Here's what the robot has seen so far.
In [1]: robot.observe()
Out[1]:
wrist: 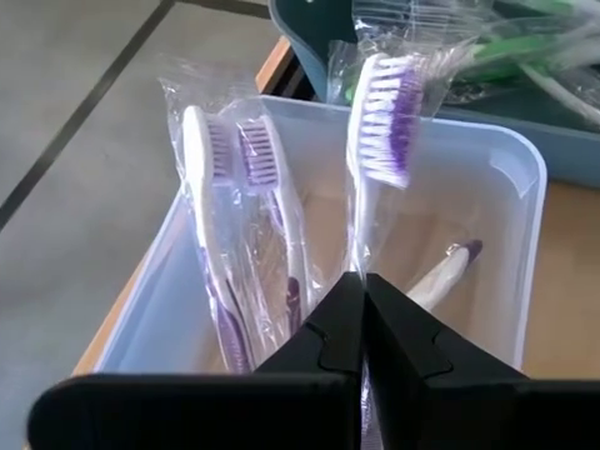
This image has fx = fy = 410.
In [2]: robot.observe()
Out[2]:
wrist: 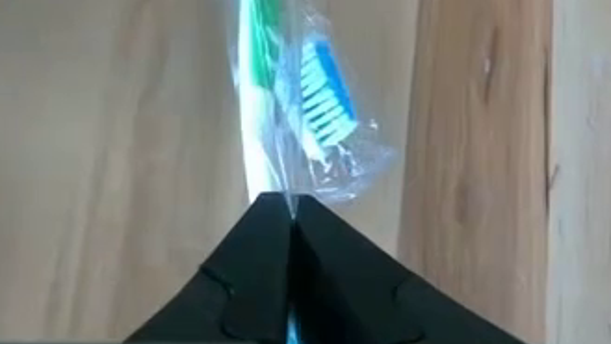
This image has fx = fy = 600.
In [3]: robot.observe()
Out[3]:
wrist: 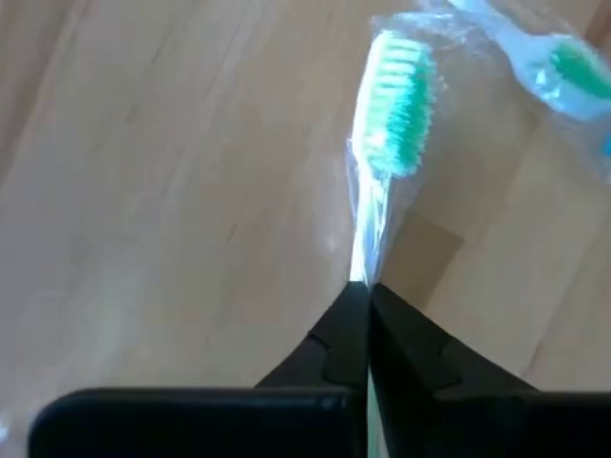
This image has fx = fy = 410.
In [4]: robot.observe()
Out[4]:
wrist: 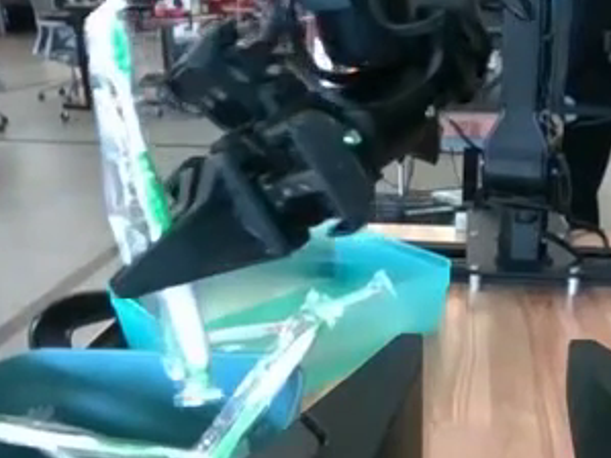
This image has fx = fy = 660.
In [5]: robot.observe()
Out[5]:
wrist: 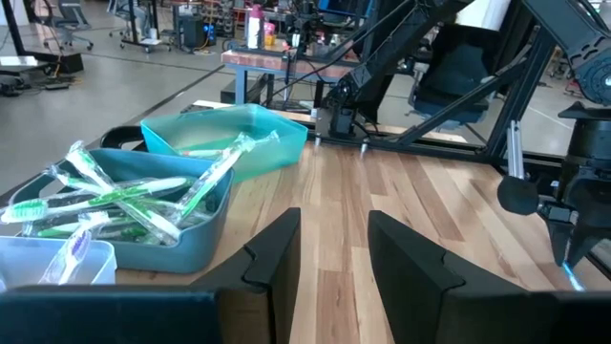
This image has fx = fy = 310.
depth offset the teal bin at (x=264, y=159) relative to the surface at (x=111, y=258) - 28.5 cm
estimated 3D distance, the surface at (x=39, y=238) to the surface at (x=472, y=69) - 292.6 cm
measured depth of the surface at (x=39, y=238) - 27.2 cm
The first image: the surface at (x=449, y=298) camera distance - 18.0 cm
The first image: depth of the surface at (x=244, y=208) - 16.0 cm
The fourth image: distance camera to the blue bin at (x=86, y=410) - 47.1 cm
